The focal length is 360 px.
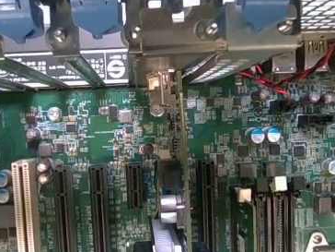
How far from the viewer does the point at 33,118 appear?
201 mm

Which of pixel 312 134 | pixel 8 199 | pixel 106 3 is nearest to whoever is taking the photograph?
pixel 106 3

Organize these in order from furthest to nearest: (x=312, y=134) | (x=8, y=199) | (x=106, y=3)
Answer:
(x=312, y=134), (x=8, y=199), (x=106, y=3)

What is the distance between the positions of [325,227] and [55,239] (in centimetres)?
16.0

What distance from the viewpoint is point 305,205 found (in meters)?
0.22

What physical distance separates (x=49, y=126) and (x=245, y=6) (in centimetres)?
14.5

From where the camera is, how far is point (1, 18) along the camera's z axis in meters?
0.08

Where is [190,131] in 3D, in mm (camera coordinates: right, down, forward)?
(13, 3, 211)

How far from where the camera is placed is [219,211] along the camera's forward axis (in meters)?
0.21

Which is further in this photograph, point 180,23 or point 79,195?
point 79,195

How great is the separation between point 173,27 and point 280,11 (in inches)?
1.08

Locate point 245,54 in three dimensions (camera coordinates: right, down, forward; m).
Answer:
(0.023, -0.021, 0.109)

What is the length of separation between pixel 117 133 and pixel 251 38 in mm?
121

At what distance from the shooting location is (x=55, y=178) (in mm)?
193

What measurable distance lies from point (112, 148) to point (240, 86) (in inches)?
3.22

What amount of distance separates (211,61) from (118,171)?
0.361ft

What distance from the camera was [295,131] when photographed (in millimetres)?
217

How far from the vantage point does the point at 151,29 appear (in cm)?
9.9

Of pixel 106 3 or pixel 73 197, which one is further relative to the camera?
pixel 73 197

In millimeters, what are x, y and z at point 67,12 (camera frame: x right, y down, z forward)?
(-26, -29, 93)

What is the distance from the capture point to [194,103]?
0.21 m

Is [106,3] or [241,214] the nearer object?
[106,3]

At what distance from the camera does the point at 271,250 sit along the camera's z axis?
215mm
